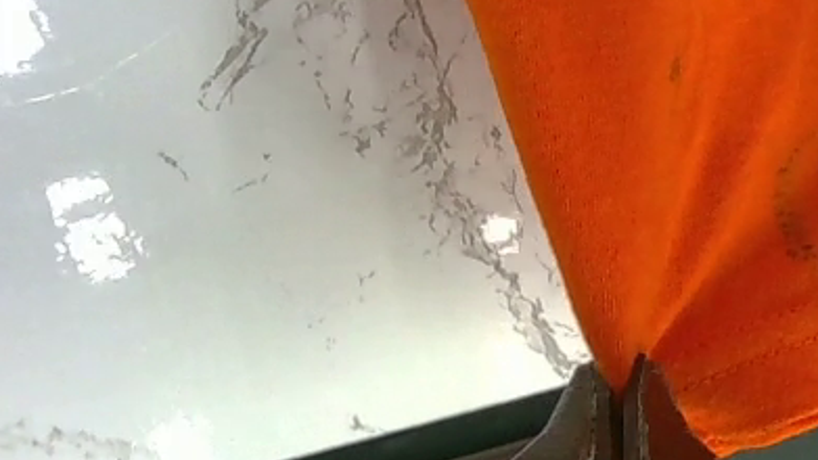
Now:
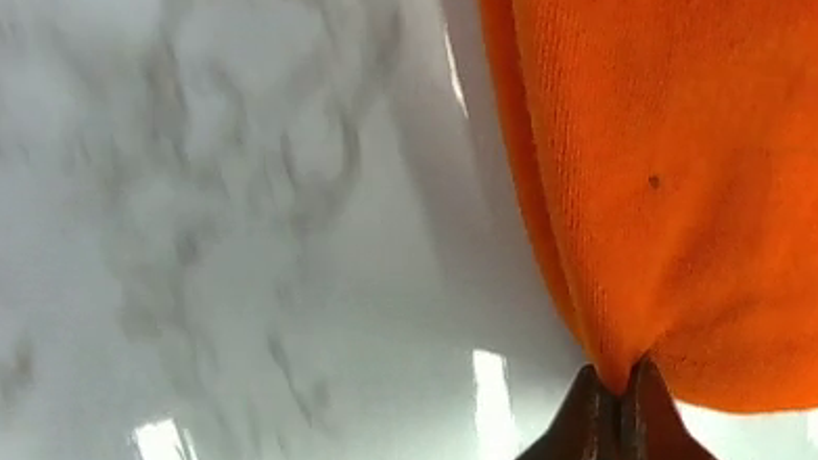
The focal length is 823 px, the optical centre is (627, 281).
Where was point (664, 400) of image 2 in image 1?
on the gripper
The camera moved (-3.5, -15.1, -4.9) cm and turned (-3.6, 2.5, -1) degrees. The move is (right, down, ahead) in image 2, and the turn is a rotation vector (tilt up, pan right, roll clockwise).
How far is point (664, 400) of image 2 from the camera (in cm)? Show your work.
Match in image 1: it moves with the camera, so can't triangulate
Depth ≈ 12.3 cm
